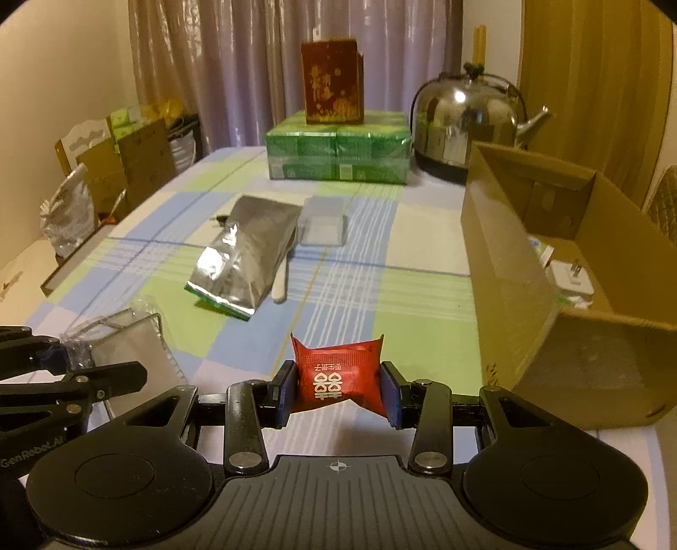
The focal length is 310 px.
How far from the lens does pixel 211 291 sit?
0.315 meters

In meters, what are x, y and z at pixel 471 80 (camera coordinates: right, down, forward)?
(0.269, -0.423, 0.483)

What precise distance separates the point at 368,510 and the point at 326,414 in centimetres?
19.7

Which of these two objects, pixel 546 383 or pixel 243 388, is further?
pixel 546 383

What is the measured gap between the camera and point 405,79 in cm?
120.5

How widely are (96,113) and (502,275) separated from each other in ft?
6.980

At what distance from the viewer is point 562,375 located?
154 millimetres

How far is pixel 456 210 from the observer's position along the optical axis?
47.5cm

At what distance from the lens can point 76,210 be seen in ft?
2.839

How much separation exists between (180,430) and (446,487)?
2.32 inches

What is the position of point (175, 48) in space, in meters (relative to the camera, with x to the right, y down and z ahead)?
(-0.892, -1.360, 1.196)

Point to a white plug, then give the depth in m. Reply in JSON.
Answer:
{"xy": [571, 279], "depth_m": 0.291}

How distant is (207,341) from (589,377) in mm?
318

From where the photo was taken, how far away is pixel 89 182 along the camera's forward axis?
3.098 feet

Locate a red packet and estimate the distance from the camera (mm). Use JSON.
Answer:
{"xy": [339, 372], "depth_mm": 133}

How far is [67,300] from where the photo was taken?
0.336m

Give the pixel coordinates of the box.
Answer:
(550, 271)

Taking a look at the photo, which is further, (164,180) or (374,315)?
(164,180)

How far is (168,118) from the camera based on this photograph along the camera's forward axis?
1.237 m

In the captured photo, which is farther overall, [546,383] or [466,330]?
[466,330]
